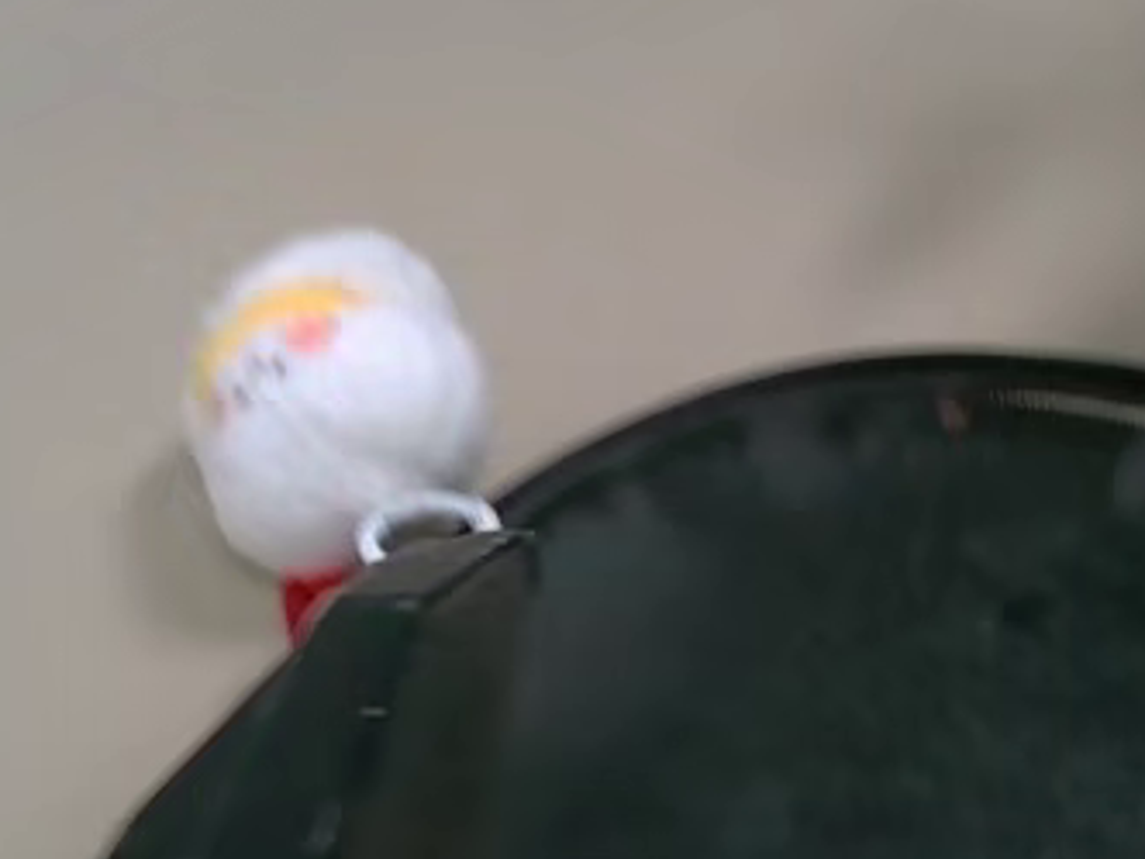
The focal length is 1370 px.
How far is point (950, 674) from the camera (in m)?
0.222
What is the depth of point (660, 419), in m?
0.268
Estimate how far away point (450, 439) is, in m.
0.244
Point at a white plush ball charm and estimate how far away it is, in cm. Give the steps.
Position in the image: (336, 395)
Edge pixels: (197, 460), (465, 333)
Size in pixels = √((465 − 197)² + (460 − 333)²) = 297 px
Real size ≈ 5.2 cm
Depth = focal length × real size ÷ size in pixels = 1370 × 5.2 ÷ 297 = 24.0 cm
